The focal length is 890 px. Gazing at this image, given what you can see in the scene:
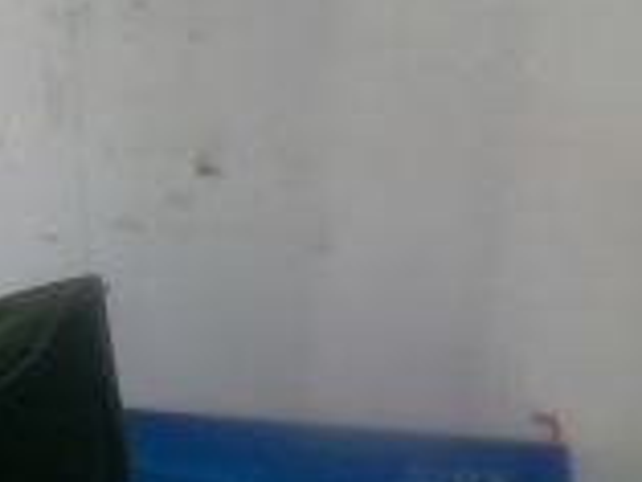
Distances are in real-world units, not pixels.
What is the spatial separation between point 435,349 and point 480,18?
0.342ft

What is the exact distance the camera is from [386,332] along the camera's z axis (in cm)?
28.7

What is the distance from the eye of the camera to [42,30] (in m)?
0.285

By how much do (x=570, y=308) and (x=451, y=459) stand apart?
2.39 inches

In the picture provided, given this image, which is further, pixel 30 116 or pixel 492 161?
pixel 30 116

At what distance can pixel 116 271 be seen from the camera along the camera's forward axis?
0.300m

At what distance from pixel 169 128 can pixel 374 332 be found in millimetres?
90

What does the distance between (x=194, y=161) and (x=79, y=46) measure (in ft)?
0.154

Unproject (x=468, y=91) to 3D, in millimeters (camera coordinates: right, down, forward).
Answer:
(44, -44, 263)

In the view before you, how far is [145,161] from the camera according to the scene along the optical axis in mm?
289

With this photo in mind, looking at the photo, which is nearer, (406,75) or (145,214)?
(406,75)

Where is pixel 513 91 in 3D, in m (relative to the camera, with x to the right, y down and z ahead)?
(0.057, -0.044, 0.261)

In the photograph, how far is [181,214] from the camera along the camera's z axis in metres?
0.291

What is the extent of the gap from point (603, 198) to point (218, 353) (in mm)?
134

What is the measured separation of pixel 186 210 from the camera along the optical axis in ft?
0.951

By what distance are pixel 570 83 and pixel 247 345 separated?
0.133 metres

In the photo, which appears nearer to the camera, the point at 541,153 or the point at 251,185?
the point at 541,153

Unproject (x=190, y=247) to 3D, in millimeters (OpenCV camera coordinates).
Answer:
(-40, 2, 293)

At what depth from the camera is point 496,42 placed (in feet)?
0.848

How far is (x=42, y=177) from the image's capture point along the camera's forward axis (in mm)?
297

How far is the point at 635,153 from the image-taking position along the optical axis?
257mm
